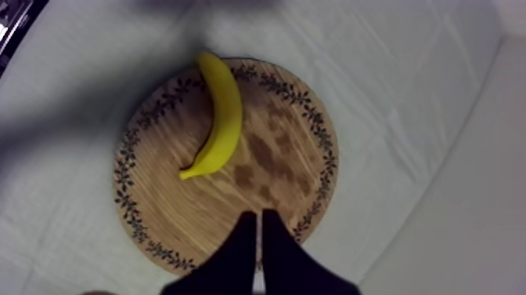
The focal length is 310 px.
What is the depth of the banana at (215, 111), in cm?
34.6
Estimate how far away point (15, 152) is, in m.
0.264
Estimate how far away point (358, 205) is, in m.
0.488
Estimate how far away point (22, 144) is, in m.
0.266
